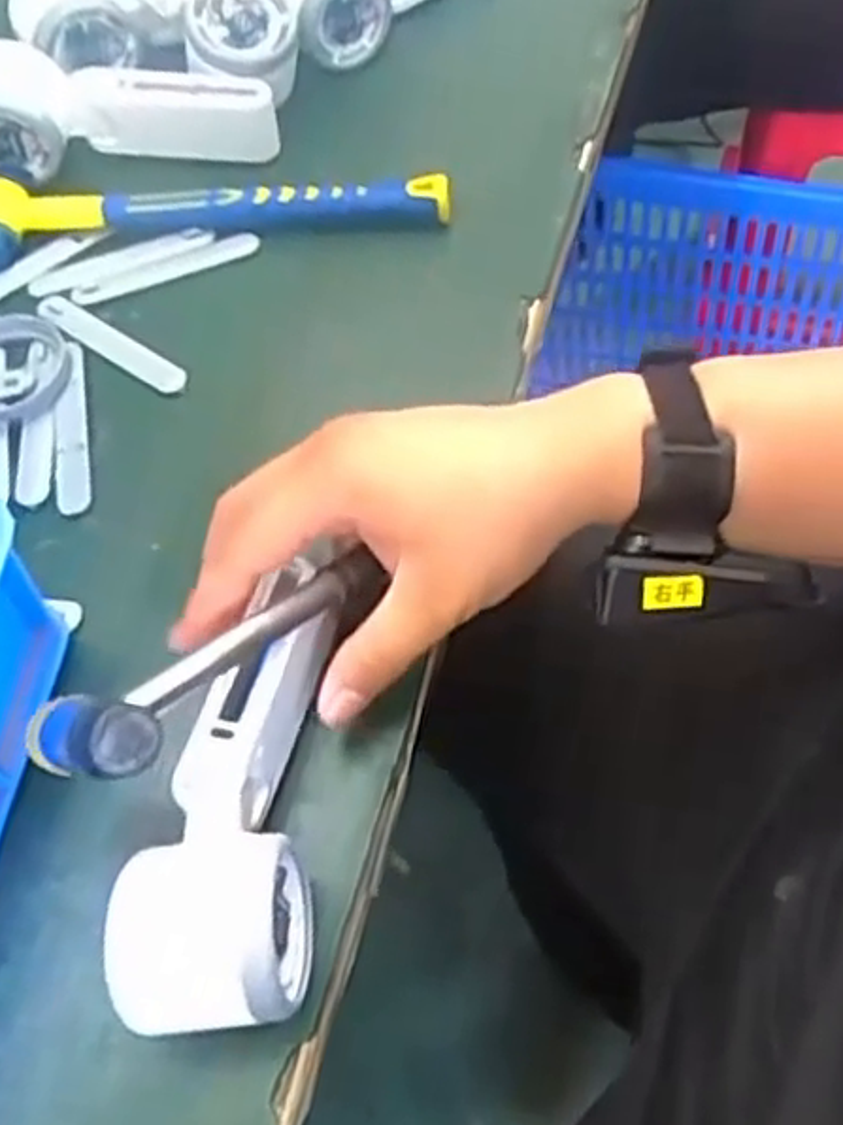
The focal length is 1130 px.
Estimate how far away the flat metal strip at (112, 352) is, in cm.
55.0
